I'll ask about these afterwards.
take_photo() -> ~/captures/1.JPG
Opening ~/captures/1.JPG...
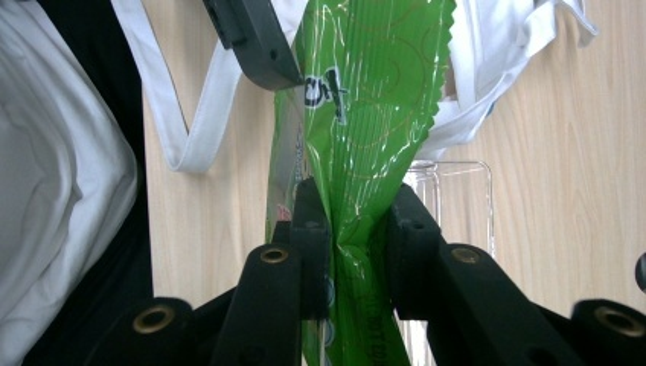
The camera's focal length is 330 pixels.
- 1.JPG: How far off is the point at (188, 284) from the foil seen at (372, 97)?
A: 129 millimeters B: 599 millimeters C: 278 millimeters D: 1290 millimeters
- C
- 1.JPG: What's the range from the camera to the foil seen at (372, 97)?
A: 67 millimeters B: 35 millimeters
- A
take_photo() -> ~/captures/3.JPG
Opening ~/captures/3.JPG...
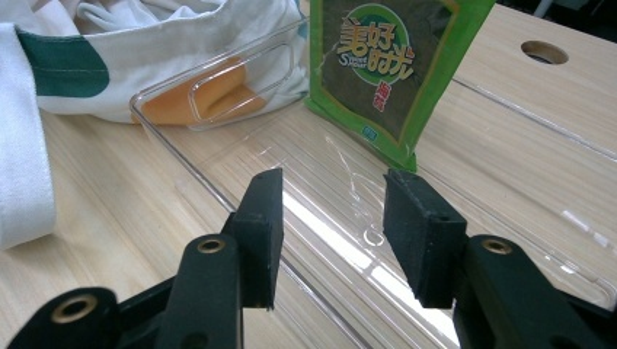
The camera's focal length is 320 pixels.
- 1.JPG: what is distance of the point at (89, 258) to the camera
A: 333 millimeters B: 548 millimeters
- A
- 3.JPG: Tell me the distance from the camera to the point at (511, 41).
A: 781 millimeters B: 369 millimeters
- B
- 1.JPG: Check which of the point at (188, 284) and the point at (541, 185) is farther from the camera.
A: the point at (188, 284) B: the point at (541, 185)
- B
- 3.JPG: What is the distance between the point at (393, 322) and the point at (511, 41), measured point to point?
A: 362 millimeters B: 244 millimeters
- A
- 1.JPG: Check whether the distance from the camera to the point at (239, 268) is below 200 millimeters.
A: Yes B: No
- B
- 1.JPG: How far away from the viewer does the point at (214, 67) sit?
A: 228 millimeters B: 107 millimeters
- A
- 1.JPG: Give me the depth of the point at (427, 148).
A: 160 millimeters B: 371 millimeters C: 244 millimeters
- C
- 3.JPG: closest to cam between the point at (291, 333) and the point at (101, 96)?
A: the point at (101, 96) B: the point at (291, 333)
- B
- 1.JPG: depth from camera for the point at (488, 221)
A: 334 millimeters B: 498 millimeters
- A
